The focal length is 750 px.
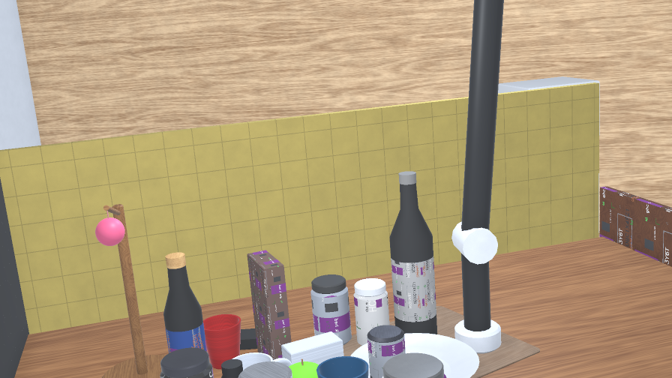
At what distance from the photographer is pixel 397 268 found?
1.309 meters

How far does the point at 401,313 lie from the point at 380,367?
0.280 m

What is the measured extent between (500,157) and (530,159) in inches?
3.14

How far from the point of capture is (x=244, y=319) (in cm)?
149.5

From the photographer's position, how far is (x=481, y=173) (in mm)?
1209

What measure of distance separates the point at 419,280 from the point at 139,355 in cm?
49.3

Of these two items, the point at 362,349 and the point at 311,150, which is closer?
the point at 362,349

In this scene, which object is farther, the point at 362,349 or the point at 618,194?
the point at 618,194

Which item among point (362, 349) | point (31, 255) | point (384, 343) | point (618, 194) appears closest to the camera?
point (384, 343)

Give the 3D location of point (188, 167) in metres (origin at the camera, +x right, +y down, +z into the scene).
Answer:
(-0.310, -0.045, 1.570)

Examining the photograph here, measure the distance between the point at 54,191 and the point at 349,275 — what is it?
0.664m

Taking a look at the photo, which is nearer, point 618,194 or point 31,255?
point 31,255

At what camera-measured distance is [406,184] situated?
50.55 inches

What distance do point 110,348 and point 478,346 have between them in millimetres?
684

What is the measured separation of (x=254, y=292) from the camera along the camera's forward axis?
1.292m

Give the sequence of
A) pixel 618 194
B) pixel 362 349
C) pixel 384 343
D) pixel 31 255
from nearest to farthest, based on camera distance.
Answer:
pixel 384 343 → pixel 362 349 → pixel 31 255 → pixel 618 194

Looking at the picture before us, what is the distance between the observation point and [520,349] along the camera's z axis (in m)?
1.270

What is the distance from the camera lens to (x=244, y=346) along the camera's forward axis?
4.453 ft

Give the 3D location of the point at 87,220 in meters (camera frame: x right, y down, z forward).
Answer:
(-0.512, 0.066, 1.538)

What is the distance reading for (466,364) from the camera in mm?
1205

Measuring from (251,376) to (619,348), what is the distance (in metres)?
0.637

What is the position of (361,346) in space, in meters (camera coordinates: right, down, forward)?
(0.043, 0.271, 1.279)

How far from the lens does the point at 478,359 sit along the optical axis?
3.938ft
